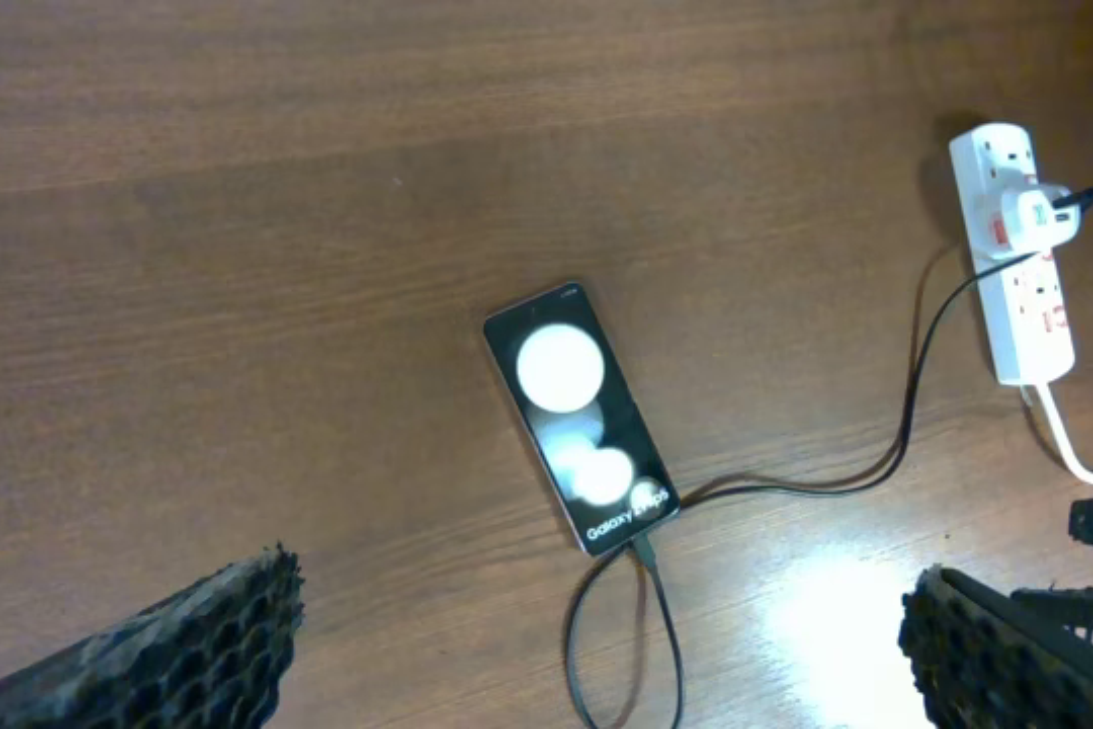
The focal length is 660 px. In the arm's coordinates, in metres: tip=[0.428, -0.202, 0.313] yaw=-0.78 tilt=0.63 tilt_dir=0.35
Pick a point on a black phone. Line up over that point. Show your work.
Black phone: at (559, 367)
Where the gripper would land: (457, 471)
Error right in the picture ≈ 0.059 m
Error up in the picture ≈ 0.065 m
Picture right, in the arm's axes = (cos(yaw), sin(yaw)) = (cos(-0.78), sin(-0.78)) = (0.711, -0.703)
Picture up, in the arm's axes = (-sin(yaw), cos(yaw)) = (0.703, 0.711)
Move = error right * picture right + error up * picture up = 0.059 * (0.711, -0.703) + 0.065 * (0.703, 0.711) = (0.088, 0.005) m
Goal = tip + move = (0.428, -0.202) + (0.088, 0.005) = (0.516, -0.197) m
Distance to move = sqrt(0.088^2 + 0.005^2) = 0.088 m
Lined up already (within 0.02 m)? 0.088 >= 0.02, so no
